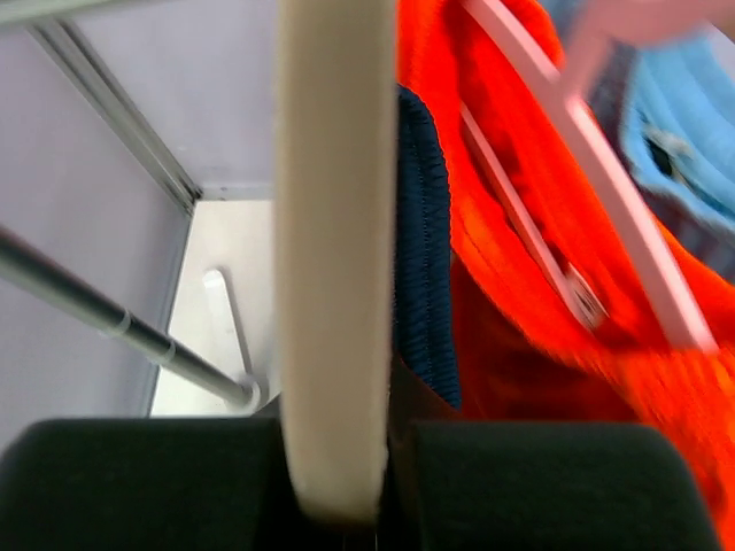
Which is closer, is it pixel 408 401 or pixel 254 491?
pixel 254 491

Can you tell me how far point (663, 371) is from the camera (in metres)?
0.168

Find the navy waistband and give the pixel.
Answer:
(423, 253)

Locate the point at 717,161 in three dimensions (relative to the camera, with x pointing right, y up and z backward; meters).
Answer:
(0.210, 0.072, -0.267)

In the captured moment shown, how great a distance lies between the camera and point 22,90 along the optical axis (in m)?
0.420

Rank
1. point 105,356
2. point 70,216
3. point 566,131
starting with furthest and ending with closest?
1. point 105,356
2. point 70,216
3. point 566,131

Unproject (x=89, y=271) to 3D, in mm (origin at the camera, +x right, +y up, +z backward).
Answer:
(-326, 10, -515)

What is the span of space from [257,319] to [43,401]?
0.253 meters

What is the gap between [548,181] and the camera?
258 millimetres

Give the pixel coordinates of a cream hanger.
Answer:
(333,230)

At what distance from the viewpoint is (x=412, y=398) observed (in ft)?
0.283

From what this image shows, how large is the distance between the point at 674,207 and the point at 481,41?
14.7cm

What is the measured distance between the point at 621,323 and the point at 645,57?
168mm

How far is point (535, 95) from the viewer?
0.205 m

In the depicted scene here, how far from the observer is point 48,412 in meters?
0.459

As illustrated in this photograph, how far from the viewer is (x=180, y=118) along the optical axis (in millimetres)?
574

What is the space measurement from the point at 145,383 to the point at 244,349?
14.2 cm

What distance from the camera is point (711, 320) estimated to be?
17.0 cm

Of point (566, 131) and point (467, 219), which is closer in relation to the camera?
point (566, 131)
